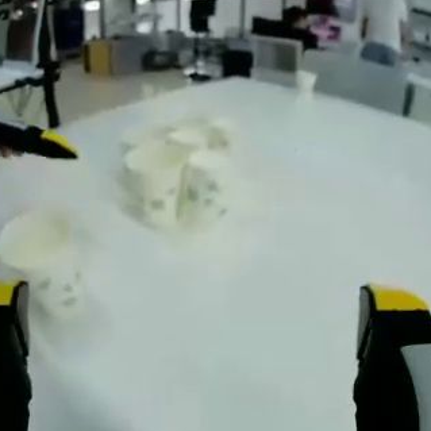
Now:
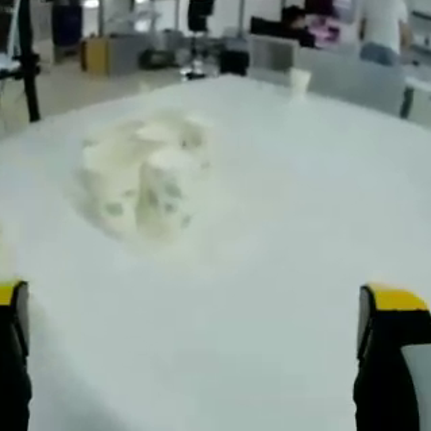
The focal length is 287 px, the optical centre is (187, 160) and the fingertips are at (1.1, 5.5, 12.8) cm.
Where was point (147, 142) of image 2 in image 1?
[183, 145]
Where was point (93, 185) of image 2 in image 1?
[137, 185]
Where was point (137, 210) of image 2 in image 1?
[177, 205]
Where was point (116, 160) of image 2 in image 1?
[159, 161]
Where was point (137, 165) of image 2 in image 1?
[178, 166]
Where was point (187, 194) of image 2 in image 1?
[222, 189]
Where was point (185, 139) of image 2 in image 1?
[212, 141]
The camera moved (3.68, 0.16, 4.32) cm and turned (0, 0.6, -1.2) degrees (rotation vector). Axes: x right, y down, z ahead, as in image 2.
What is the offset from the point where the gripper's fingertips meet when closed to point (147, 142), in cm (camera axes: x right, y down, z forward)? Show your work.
In image 1: (183, 145)
Lens distortion: small
With the camera's turn undone = (183, 145) rotated by (0, -0.6, 1.2) degrees = (180, 145)
Disparity in x = 180 - 147 = 33 px
Pixels from centre = 180 - 187 = -7 px
Depth = (focal length · move right - pixels from centre · move ahead) / disparity = (287 · 3.68 - (-7) · 4.32) / 33 = (1056.16 - (-30.24)) / 33 = 1086.4 / 33 = 32.9 cm
Right of the camera = (x - centre x) · depth / focal length = (147 - 187) · 32.9 / 287 = -4.6 cm
Down from the camera = (y - centre y) · depth / focal length = (142 - 160) · 32.9 / 287 = -2.1 cm
From the fingertips = (right, down, depth) - fingertips = (-4.6, -2.1, 32.9) - (1.1, 5.5, 12.8) = (-5.7, -7.6, 20.1) cm
Between the fingers? no
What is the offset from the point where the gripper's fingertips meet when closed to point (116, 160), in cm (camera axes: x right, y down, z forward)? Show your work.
In image 1: (159, 161)
Lens distortion: small
With the camera's turn undone = (159, 161) rotated by (0, -0.6, 1.2) degrees = (156, 160)
Disparity in x = 156 - 116 = 40 px
Pixels from centre = 156 - 187 = -31 px
Depth = (focal length · move right - pixels from centre · move ahead) / disparity = (287 · 3.68 - (-31) · 4.32) / 40 = (1056.16 - (-133.92)) / 40 = 1190.08 / 40 = 29.8 cm
Right of the camera ≈ -7.5 cm
Down from the camera ≈ -0.1 cm
From the fingertips = (right, down, depth) - fingertips = (-7.5, -0.1, 29.8) - (1.1, 5.5, 12.8) = (-8.6, -5.6, 17.0) cm
Between the fingers? no
